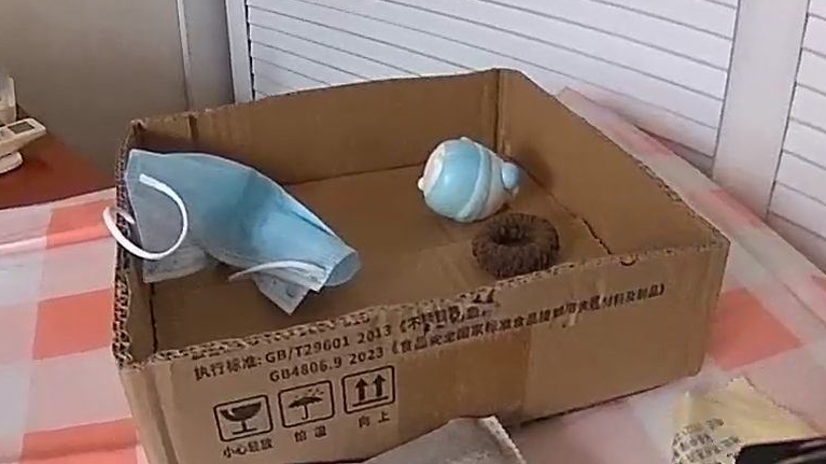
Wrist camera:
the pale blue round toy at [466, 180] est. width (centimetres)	5.0
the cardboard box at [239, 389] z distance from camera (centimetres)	29.1
